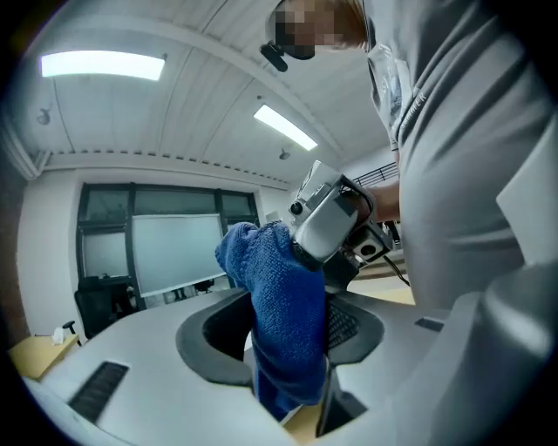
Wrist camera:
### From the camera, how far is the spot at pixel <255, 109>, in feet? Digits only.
5.2

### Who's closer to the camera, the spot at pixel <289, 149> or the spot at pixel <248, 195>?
spot at pixel <289, 149>

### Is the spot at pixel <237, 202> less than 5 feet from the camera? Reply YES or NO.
NO

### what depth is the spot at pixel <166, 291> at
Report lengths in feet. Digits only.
5.4

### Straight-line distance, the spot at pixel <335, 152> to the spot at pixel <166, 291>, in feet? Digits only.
16.9

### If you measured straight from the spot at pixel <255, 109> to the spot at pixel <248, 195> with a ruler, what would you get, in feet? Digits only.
7.6

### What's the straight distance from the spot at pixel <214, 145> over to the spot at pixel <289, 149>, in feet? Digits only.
5.5

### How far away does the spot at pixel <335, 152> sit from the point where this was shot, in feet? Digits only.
11.4

